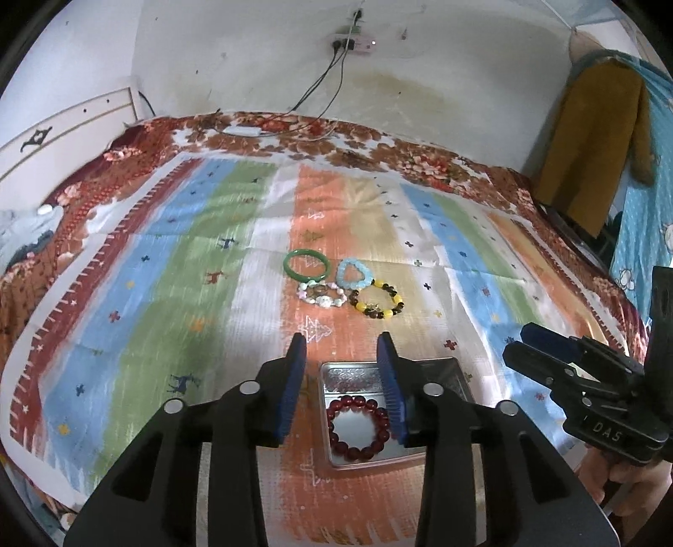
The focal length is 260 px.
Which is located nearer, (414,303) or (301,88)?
(414,303)

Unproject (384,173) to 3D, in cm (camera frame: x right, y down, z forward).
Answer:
(14.1, -34.3, 79.7)

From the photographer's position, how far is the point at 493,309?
0.42 m

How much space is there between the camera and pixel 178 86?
0.72m

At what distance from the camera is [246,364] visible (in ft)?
0.83

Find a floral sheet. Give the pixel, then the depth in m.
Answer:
(420,160), 0.940 m

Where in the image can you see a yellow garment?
(589, 142)

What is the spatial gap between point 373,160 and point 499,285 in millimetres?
612

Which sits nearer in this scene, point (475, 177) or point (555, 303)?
point (555, 303)

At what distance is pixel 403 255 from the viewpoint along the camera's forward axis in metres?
0.47

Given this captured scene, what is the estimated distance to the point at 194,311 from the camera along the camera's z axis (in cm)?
28.2

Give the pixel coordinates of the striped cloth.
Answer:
(189, 261)

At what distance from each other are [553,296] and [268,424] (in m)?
0.75

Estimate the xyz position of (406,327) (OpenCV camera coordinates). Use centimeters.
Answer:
(9.2, 7.0, 34.9)

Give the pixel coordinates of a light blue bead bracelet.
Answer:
(354, 274)

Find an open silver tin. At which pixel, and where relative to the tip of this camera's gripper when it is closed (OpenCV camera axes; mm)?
[445,370], offset (108, 61, 110)

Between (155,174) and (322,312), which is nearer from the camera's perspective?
(322,312)

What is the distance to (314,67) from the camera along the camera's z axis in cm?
78.2

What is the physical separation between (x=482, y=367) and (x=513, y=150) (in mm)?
1331

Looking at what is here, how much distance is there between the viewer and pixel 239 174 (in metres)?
0.59

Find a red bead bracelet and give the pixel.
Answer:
[358, 425]

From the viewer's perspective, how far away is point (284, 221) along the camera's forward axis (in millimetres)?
470

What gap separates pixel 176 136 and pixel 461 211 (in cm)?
103.5
